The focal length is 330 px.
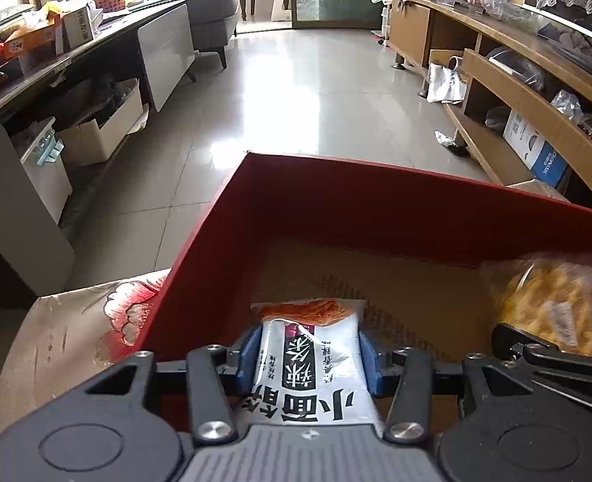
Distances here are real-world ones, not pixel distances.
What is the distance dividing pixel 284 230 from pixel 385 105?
0.98m

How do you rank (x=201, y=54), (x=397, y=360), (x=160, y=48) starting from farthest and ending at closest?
(x=201, y=54) > (x=160, y=48) > (x=397, y=360)

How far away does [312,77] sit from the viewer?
48.94 inches

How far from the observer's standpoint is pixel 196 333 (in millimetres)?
157

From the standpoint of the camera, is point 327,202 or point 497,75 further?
point 497,75

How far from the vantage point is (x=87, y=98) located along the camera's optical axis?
62.5cm

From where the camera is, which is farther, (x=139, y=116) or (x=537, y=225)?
(x=139, y=116)

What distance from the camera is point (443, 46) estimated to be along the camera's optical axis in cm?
90.8

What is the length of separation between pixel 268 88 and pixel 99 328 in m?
1.18

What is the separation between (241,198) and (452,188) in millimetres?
129

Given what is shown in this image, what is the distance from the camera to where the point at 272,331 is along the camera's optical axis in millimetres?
137

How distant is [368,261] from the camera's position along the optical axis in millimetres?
222

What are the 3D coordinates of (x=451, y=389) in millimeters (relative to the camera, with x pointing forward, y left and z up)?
(86, -48, -46)

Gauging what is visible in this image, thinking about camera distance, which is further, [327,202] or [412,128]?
[412,128]

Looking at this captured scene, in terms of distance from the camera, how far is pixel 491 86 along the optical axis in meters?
0.54

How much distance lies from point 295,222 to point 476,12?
1.02m

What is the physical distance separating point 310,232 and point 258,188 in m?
0.05

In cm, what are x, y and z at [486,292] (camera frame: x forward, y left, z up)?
(19.6, -13.1, -3.4)

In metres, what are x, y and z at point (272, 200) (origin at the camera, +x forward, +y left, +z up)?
(0.218, 0.016, 0.027)

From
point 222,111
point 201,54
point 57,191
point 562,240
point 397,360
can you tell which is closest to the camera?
point 397,360

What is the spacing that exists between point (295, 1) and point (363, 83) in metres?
1.42

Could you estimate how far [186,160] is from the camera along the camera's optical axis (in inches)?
32.71

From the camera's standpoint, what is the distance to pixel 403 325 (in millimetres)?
188
